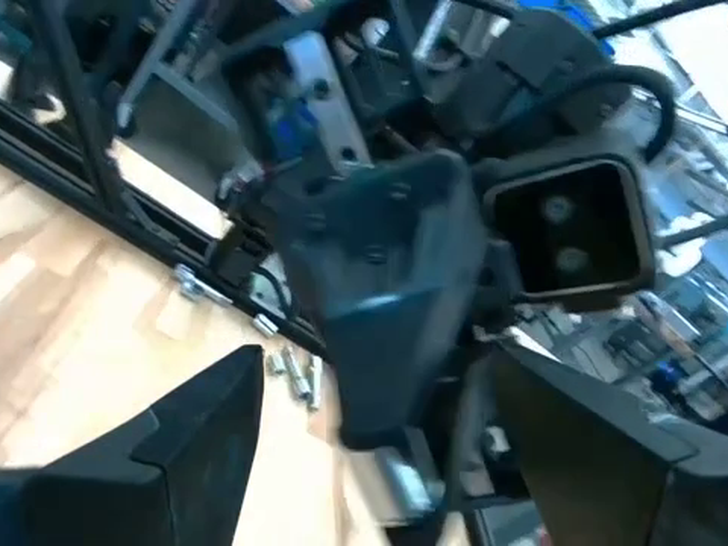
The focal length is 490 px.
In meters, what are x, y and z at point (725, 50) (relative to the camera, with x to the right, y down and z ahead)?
(2.803, -1.730, 4.006)

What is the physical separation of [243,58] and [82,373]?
31.7 centimetres

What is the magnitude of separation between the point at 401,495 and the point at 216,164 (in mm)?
2691

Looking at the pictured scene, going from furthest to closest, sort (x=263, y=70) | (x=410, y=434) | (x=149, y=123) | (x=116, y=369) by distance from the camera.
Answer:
1. (x=149, y=123)
2. (x=116, y=369)
3. (x=263, y=70)
4. (x=410, y=434)

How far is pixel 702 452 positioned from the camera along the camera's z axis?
0.212 ft

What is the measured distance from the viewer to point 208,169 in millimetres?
2497

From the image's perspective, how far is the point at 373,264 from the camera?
134 mm

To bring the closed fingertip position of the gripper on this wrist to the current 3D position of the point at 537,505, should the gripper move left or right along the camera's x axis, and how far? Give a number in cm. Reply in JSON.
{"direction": "right", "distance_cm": 2.8}

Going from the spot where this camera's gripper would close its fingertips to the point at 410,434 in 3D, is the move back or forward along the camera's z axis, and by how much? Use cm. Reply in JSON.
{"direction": "back", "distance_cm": 1.9}

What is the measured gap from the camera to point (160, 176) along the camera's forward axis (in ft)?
2.102

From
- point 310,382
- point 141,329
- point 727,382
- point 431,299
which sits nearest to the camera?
point 431,299

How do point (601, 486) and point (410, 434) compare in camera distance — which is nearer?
point (601, 486)

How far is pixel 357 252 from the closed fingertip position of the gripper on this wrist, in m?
0.037

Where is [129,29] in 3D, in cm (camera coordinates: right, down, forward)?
(-101.4, -105.3, 203.7)

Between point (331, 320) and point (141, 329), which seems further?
point (141, 329)

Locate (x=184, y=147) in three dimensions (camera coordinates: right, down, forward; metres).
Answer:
(-0.933, -0.648, 2.471)

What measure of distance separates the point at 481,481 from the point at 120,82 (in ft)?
8.327

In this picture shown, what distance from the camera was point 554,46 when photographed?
19.7 centimetres

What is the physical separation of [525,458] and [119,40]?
2.448 m

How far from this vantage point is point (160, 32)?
2.123m

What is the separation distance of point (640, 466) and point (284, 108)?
0.427 feet

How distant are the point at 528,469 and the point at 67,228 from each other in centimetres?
48.7

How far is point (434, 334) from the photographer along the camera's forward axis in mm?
107

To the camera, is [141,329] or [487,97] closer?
[487,97]

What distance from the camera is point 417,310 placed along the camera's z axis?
11.0 centimetres

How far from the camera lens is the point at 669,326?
368.3cm

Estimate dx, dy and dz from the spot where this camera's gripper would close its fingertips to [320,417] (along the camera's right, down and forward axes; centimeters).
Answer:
(-5.0, 13.6, 41.3)
